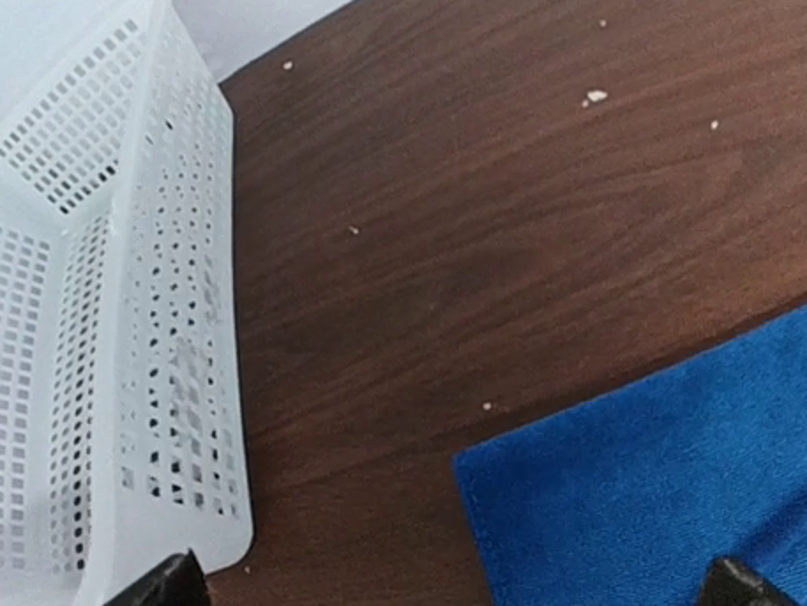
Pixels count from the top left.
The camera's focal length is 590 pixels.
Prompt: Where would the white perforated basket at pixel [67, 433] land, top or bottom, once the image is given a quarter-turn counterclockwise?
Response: bottom

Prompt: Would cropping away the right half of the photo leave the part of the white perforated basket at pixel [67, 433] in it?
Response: yes

